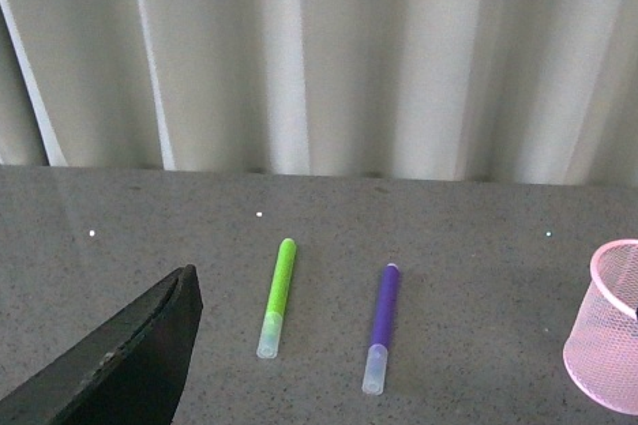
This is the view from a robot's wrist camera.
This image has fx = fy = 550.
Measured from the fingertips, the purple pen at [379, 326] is 0.363 m away.
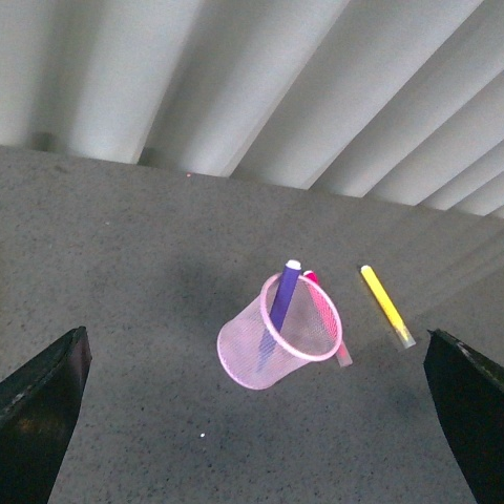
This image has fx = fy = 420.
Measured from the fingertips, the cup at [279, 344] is 0.258 m away.
